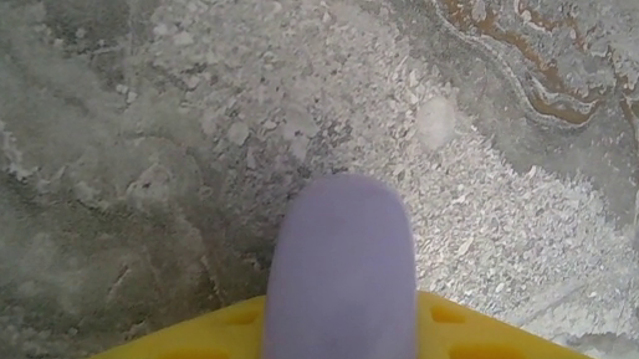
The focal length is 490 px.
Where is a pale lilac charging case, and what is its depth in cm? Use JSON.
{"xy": [340, 250], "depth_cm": 6.1}
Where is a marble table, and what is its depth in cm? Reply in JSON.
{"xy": [301, 61], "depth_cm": 9.3}
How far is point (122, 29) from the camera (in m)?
0.08
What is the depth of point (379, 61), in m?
0.10
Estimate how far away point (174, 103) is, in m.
0.08
